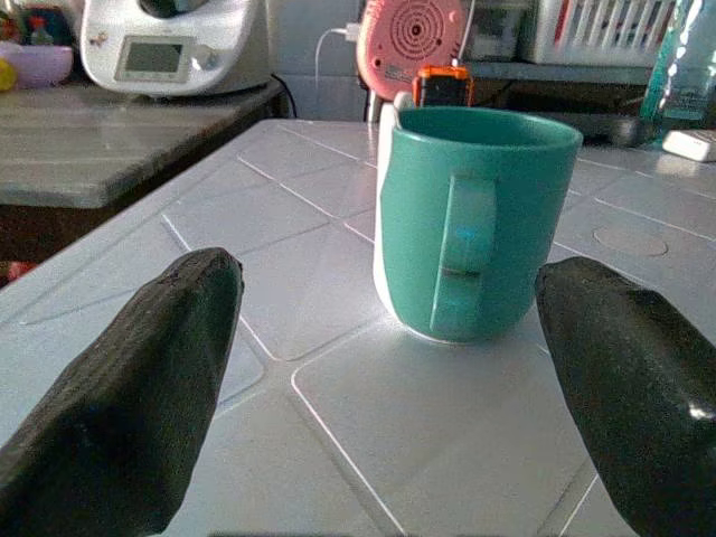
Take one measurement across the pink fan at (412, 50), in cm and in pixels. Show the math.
True size ≈ 13.2 cm
Edge pixels: (357, 50), (458, 50)
Size in the image = 458 - 357 = 101 px
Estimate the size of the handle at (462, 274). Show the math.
True size ≈ 5.6 cm
Edge pixels: (454, 333), (477, 177)
Size in the image = √((477 - 454)² + (333 - 177)²) = 158 px
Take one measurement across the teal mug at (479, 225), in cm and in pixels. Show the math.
True size ≈ 7.4 cm
Edge pixels: (378, 195), (549, 246)
Size in the image = √((549 - 378)² + (246 - 195)²) = 178 px
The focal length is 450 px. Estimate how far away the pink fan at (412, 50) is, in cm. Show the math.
Depth = focal length · true size / size in the image = 450 · 13.2 / 101 = 58.8 cm
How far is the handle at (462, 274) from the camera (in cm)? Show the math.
Depth = focal length · true size / size in the image = 450 · 5.6 / 158 = 15.9 cm
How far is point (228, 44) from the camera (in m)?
0.70
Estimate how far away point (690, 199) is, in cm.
39.7
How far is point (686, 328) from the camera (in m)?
0.07
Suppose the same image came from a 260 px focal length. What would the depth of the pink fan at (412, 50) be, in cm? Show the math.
Depth = focal length · true size / size in the image = 260 · 13.2 / 101 = 34.0 cm
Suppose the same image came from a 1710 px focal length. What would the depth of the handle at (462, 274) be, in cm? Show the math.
Depth = focal length · true size / size in the image = 1710 · 5.6 / 158 = 60.6 cm
